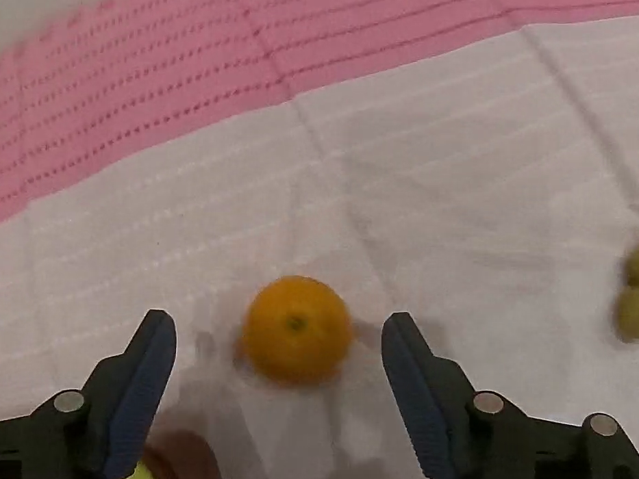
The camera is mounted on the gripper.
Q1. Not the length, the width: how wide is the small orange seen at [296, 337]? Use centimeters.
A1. Around 3.7 centimeters, I'd say.

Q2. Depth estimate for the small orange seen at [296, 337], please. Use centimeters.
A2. Approximately 13.3 centimeters.

